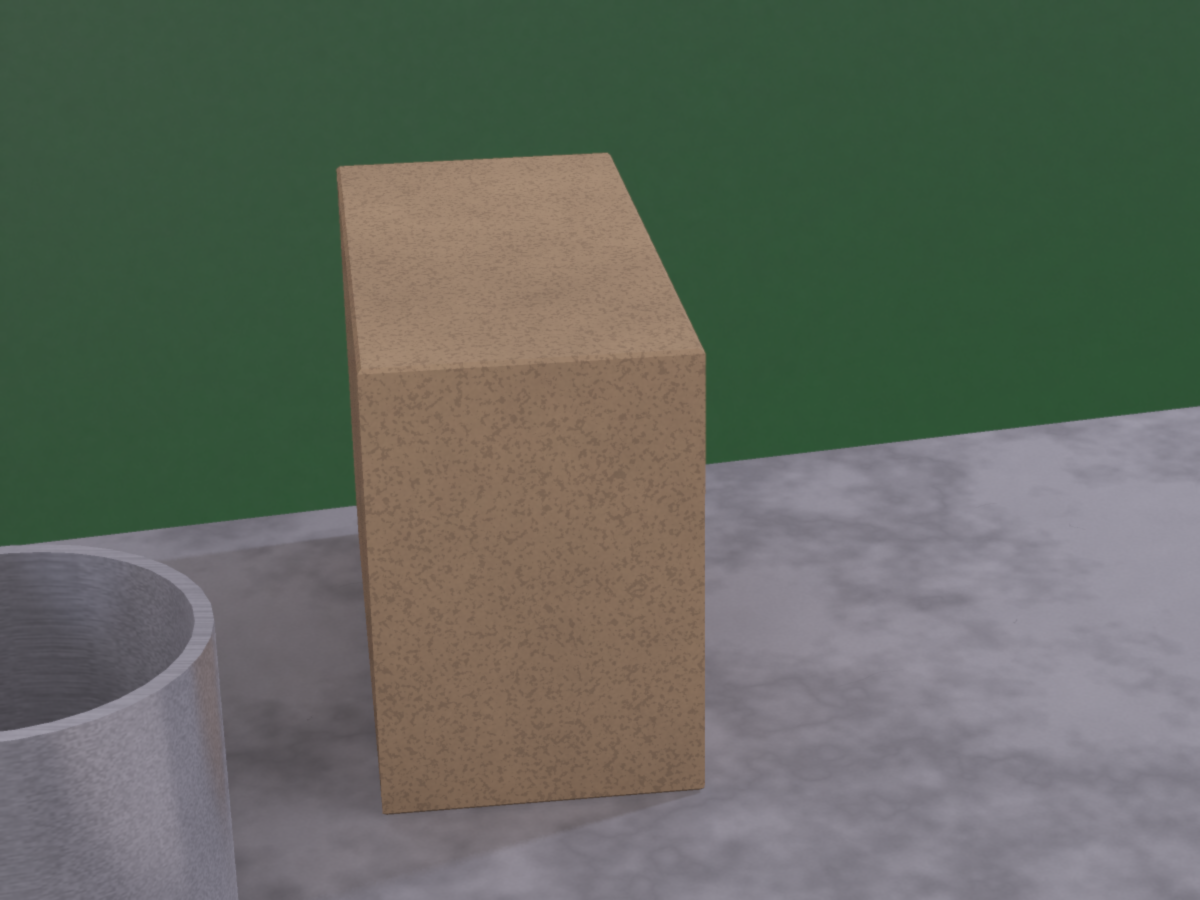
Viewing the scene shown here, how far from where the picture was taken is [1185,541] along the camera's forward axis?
58.3 cm

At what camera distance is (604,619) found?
462 millimetres

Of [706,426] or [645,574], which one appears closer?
[645,574]

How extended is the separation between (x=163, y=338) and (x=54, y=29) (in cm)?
154.7

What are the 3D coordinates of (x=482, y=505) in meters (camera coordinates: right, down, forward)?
(-0.022, 0.010, 0.449)

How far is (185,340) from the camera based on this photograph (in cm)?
261.8

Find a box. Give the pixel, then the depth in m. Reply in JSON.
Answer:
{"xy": [523, 484], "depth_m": 0.449}

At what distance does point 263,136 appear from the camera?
11.058ft

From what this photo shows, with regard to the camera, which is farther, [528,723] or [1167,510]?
[1167,510]

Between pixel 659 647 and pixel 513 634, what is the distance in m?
0.028

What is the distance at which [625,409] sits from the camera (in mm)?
446

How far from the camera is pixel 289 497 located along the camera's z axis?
2.228 m

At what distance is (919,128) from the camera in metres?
3.357

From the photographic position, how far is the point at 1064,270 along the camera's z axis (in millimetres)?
2788

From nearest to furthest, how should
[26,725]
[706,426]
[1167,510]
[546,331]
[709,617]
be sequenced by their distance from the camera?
[26,725]
[546,331]
[709,617]
[1167,510]
[706,426]

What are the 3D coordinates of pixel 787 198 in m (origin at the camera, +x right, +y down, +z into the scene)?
(0.237, -0.318, 3.063)

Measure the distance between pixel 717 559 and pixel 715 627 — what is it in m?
0.035

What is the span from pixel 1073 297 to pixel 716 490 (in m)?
2.153
